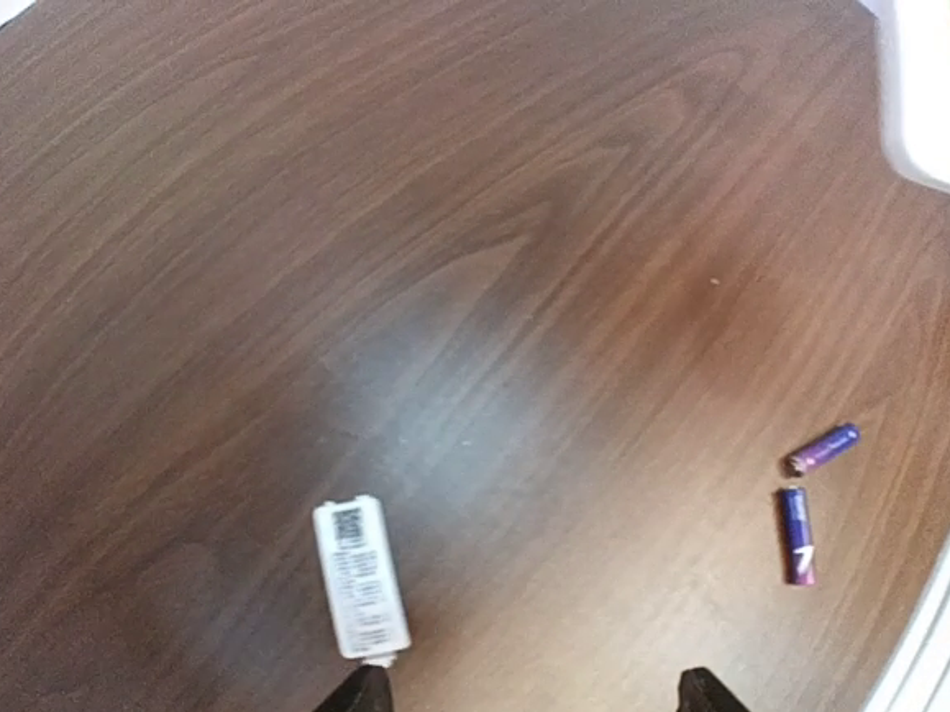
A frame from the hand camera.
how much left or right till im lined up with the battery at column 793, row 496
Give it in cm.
Looks like 11.3cm right.
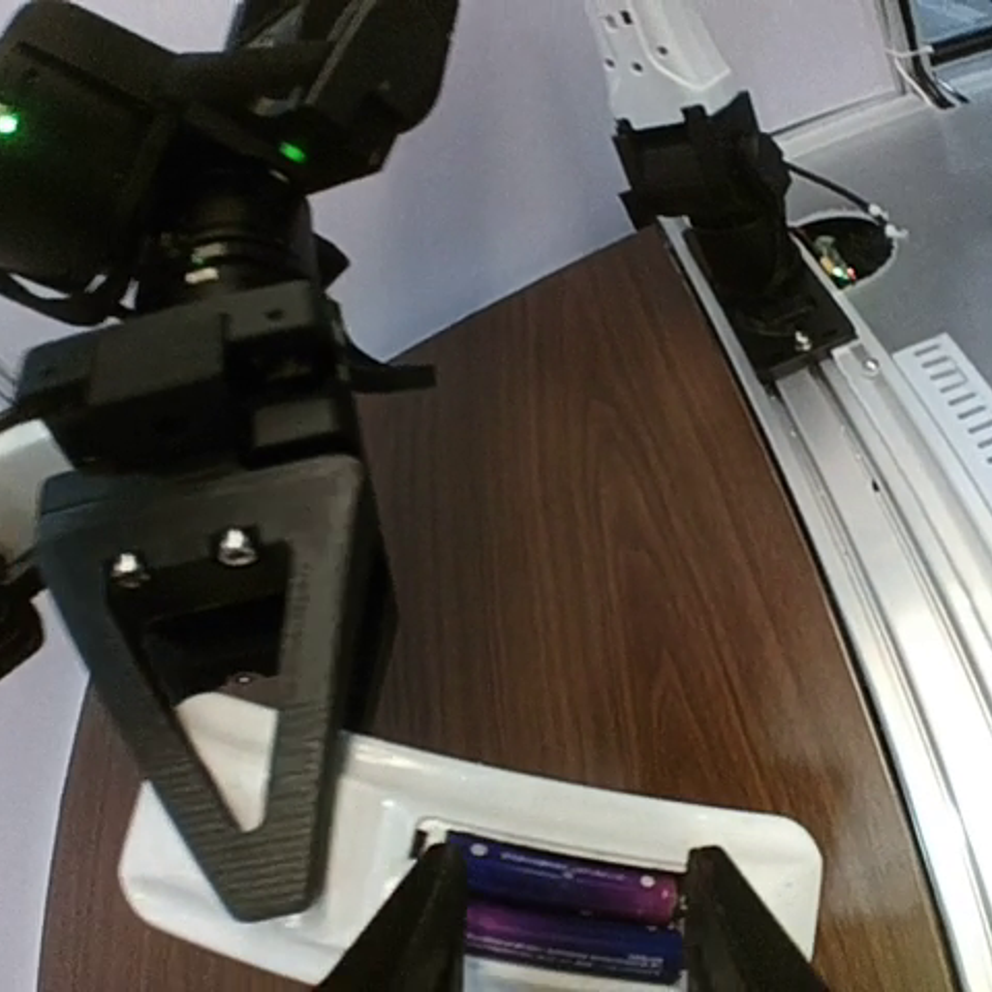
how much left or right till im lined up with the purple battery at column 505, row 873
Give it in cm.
Looks like 1.2cm left.
